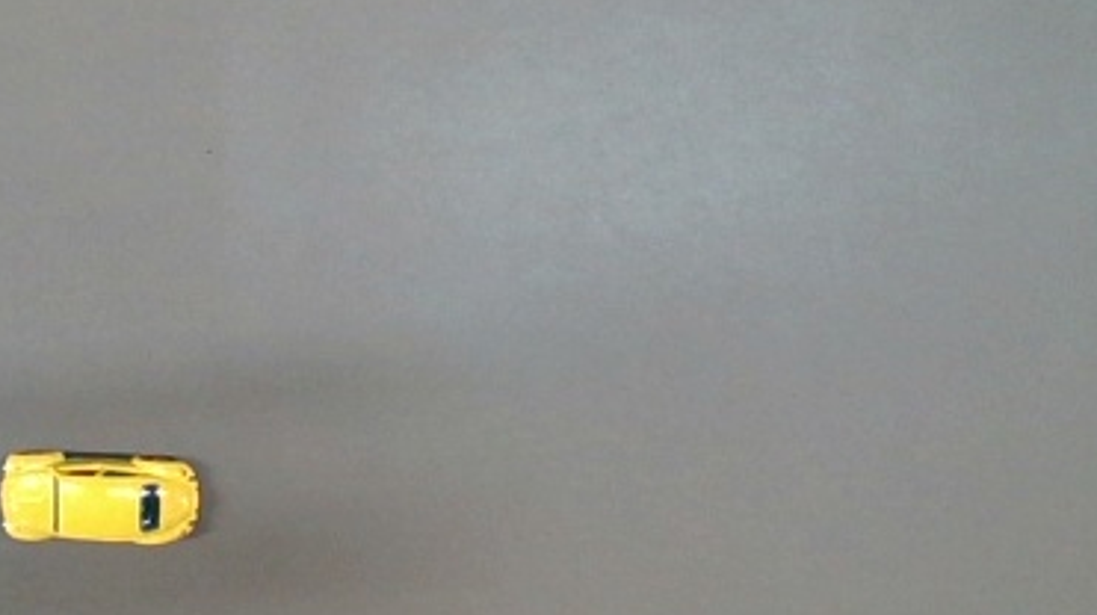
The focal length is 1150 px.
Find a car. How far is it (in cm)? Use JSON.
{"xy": [102, 498], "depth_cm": 59.4}
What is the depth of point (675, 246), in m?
0.605
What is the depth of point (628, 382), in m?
0.613
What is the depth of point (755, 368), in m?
0.611
